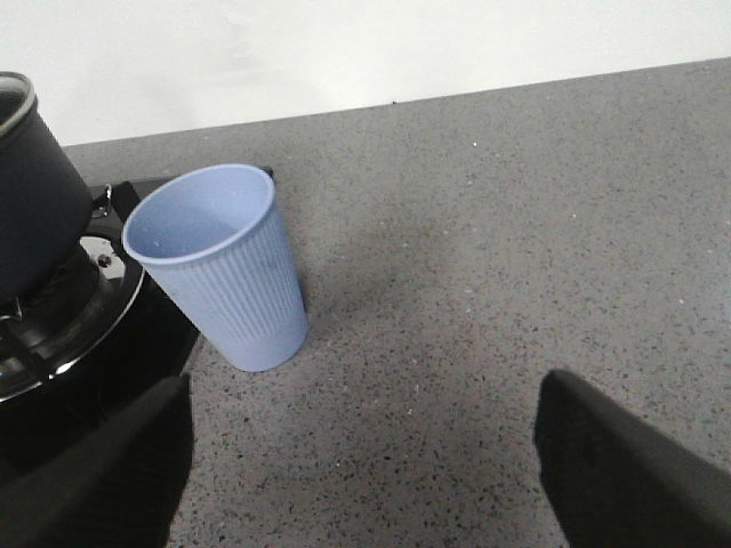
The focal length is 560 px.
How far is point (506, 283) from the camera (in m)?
0.35
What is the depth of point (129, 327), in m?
0.40
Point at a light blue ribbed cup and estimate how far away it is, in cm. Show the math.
Pixel: (207, 234)
Edges: (169, 183), (306, 331)
Size in the image = √((306 − 169)² + (331 − 183)²) = 202 px
Real size ≈ 12.0 cm
Distance from the camera = focal length × real size ÷ size in the image = 560 × 12.0 ÷ 202 = 33.3 cm
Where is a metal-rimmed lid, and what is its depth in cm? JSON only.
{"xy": [14, 85], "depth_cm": 36.3}
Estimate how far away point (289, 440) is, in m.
0.30
